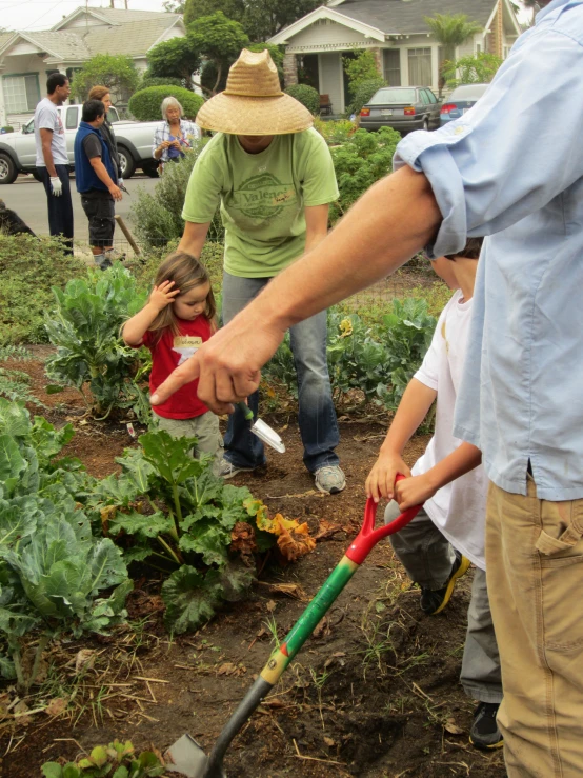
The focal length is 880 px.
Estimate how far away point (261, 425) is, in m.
3.26
